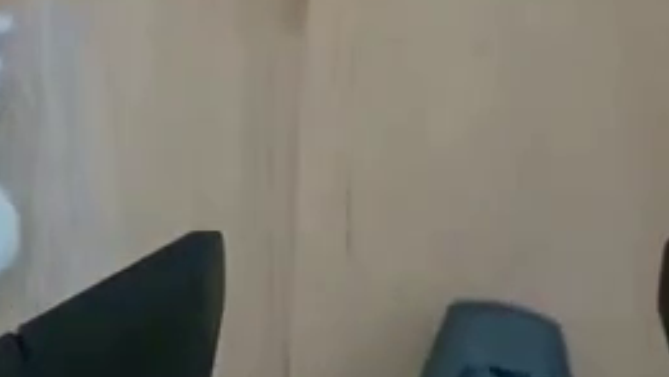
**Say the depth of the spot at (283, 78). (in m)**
The camera is separated from the spot at (283, 78) by 0.234 metres.

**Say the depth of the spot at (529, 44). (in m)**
The camera is separated from the spot at (529, 44) by 0.237 metres.

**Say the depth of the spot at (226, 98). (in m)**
The camera is separated from the spot at (226, 98) by 0.233 metres.

